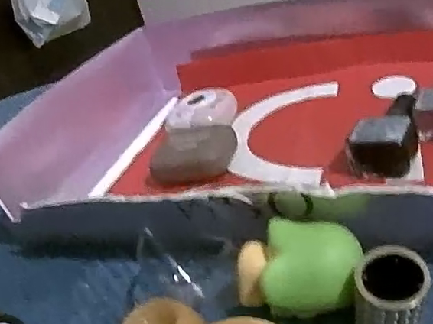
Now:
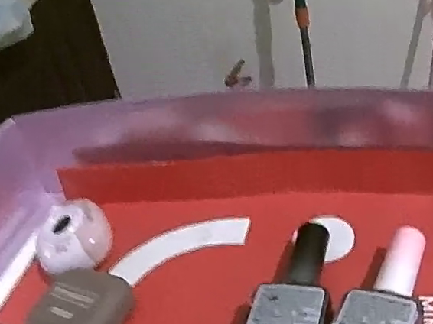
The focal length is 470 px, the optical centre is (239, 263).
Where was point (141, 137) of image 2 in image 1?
[249, 34]
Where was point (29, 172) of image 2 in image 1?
[150, 71]
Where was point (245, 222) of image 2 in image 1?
[334, 85]
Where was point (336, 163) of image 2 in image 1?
[395, 42]
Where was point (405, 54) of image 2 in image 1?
hidden
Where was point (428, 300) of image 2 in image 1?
out of view
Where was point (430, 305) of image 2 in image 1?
out of view
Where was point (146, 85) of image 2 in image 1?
hidden
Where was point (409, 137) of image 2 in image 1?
out of view
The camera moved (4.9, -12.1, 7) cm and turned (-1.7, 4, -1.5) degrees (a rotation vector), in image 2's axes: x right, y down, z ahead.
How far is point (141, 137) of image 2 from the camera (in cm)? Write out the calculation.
In image 1: (249, 34)
Lens distortion: too large to triangulate
Depth ≈ 27.7 cm
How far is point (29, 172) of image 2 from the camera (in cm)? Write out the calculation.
In image 1: (150, 71)
Lens distortion: too large to triangulate
Depth ≈ 31.3 cm
